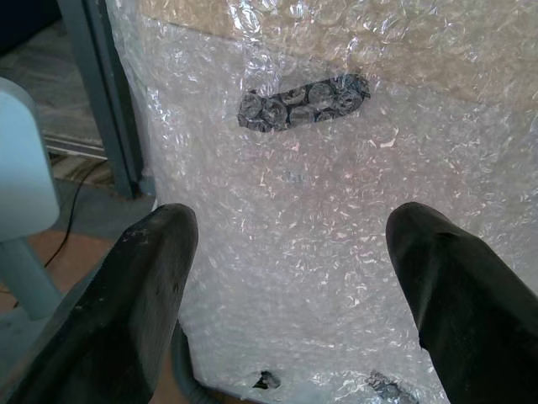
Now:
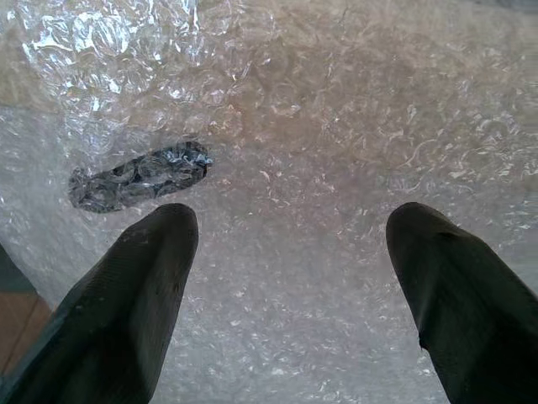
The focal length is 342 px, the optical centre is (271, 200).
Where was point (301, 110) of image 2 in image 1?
[468, 50]
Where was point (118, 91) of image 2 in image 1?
[312, 21]
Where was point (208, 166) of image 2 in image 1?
[366, 97]
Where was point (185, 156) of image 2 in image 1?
[352, 86]
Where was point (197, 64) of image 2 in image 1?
[387, 1]
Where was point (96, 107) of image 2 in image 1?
[288, 35]
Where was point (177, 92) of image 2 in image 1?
[361, 26]
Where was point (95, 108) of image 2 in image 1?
[287, 36]
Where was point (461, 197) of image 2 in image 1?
out of view
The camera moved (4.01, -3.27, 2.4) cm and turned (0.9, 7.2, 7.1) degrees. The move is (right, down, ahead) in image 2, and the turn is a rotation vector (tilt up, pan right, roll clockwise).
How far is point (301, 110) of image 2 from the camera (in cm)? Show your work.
Same point in image 1: (468, 50)
Lens distortion: small
Corrected for the turn = (468, 50) rotated by (-0.9, -7.2, -7.1) degrees = (395, 46)
Shift in x = 395 - 301 = 94 px
Pixels from centre = 395 - 271 = 124 px
Depth = (focal length · move right - pixels from centre · move ahead) / shift = (342 · 4.01 - 124 · 2.4) / 94 = (1371.42 - 297.6) / 94 = 1073.82 / 94 = 11.4 cm
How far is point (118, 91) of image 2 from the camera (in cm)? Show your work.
Same point in image 1: (312, 21)
Lens distortion: small
Corrected for the turn = (312, 21) rotated by (-0.9, -7.2, -7.1) degrees = (247, 27)
Shift in x = 247 - 118 = 129 px
Pixels from centre = 247 - 271 = -24 px
Depth = (focal length · move right - pixels from centre · move ahead) / shift = (342 · 4.01 - (-24) · 2.4) / 129 = (1371.42 - (-57.6)) / 129 = 1429.02 / 129 = 11.1 cm
